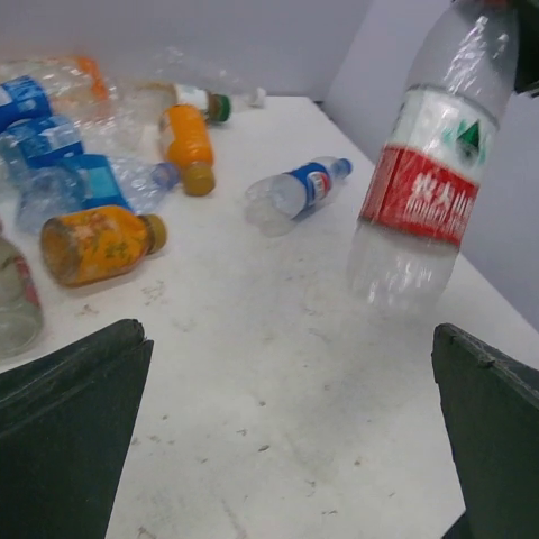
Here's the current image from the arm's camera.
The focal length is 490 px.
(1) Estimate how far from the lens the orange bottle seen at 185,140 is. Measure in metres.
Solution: roughly 0.611 m
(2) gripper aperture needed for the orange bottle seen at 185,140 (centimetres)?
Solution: roughly 5.8 cm
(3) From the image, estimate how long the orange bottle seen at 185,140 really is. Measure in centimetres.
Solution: roughly 12.2 cm
